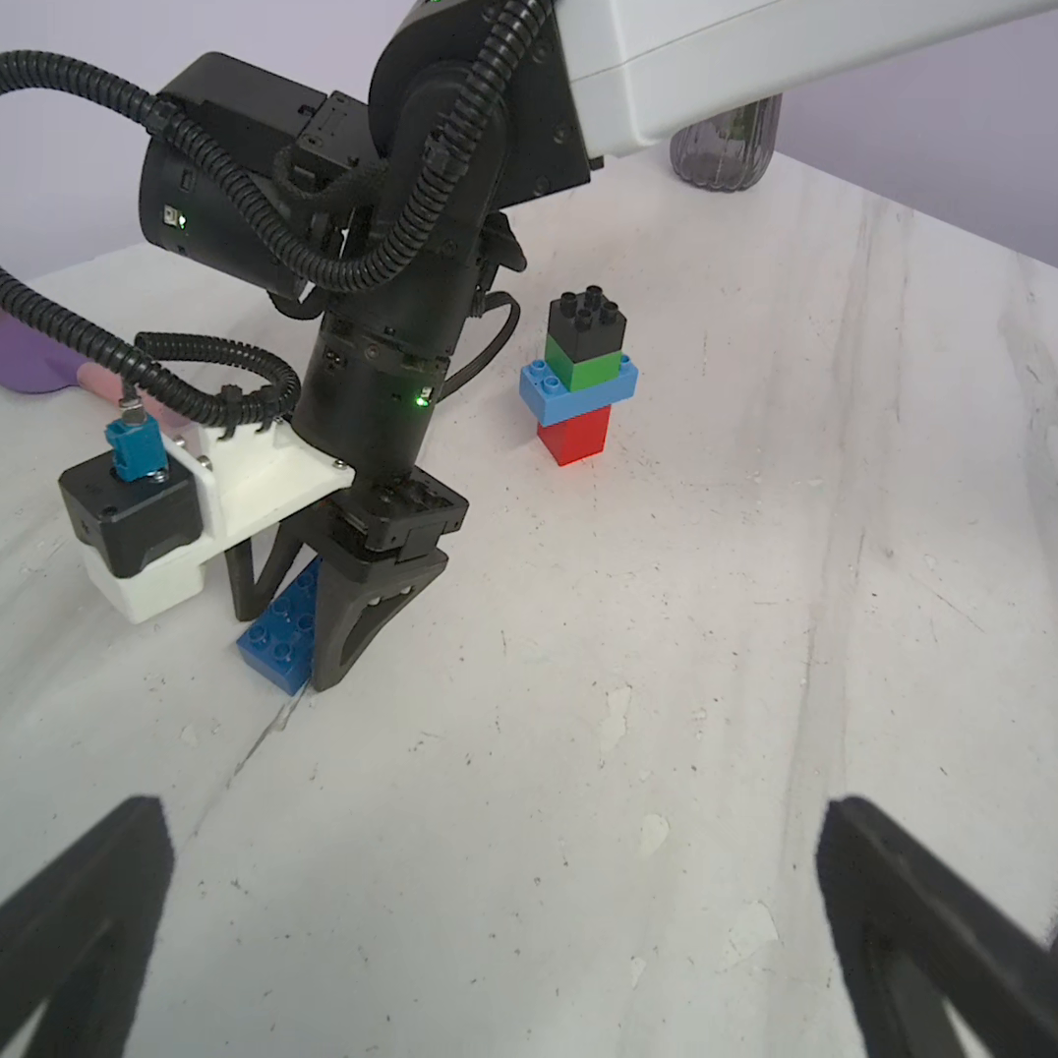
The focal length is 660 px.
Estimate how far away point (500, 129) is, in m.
0.208
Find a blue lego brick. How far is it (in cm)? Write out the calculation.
Location: (555, 404)
Opposite edges: (520, 394), (634, 389)
Apparent size = √((634 - 520)² + (394 - 389)²) = 114 px
Physical size ≈ 6.7 cm
Depth = focal length × physical size / apparent size = 660 × 6.7 / 114 = 38.8 cm
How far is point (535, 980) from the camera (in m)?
0.249
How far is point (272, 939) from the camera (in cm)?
25.4
